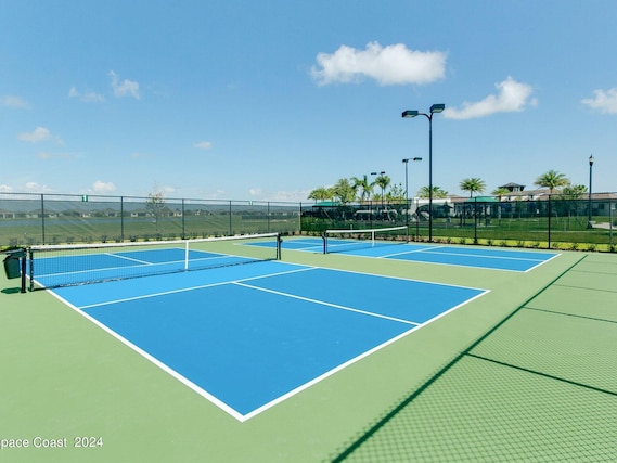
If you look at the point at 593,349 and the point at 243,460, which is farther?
the point at 593,349

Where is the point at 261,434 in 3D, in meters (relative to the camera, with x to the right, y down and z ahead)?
(-0.41, 1.77, 3.25)

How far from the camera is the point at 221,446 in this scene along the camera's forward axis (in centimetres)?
307

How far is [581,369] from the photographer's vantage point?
4.70 metres

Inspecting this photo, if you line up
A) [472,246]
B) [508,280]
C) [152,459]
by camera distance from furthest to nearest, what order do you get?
[472,246]
[508,280]
[152,459]

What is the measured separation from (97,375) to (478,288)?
8.34 metres

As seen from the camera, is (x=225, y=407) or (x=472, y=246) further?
(x=472, y=246)

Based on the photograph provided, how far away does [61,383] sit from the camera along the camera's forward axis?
163 inches

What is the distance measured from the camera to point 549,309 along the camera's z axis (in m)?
7.46

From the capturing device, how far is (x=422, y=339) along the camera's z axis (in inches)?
223

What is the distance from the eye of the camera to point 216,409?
3625 millimetres

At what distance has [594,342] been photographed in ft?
18.6

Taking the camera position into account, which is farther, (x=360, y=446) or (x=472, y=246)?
(x=472, y=246)

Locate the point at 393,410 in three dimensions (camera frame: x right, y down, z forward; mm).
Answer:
(816, 1738, 3669)

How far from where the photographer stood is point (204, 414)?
3.54m

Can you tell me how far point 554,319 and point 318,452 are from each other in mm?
5706

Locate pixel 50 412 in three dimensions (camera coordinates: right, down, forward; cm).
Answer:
(-251, 176, 354)

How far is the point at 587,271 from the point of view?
39.3ft

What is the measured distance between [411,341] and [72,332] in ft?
17.4

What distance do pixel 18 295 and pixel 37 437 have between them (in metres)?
6.83

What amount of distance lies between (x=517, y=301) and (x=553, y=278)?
12.3 ft

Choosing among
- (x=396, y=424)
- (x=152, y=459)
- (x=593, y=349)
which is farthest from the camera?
(x=593, y=349)

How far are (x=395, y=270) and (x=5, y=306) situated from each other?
10.1 m
